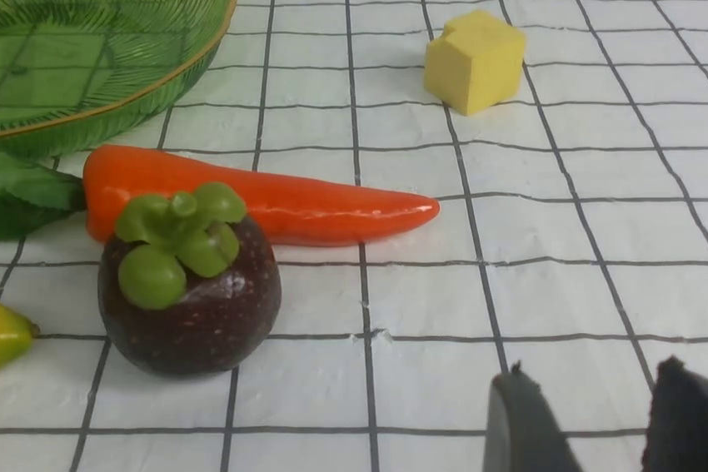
- Poking the mangosteen so it moves toward the image's vertical centre line: right or left side?
- left
- If someone blew on the green plate at (37, 36) from the side facing the middle of the photo, which way would it drift in the image, left or right?
- left
- Does nudging the carrot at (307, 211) on its left side, as the camera sees it, move it farther or closer, relative to the mangosteen?
- farther
